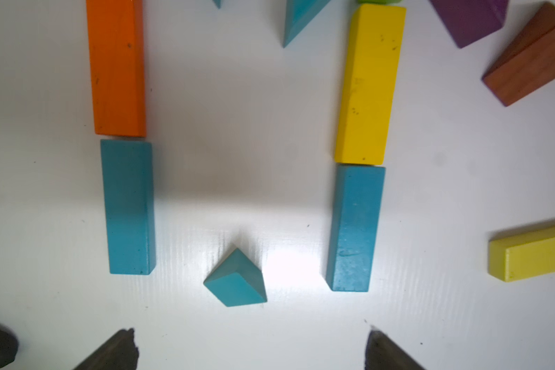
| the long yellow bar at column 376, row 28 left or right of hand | right |
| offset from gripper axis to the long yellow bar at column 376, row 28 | 7.8 centimetres right; 11.6 centimetres up |
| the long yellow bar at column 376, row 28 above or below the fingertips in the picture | above |
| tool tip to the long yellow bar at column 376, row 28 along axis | 11.6 centimetres |
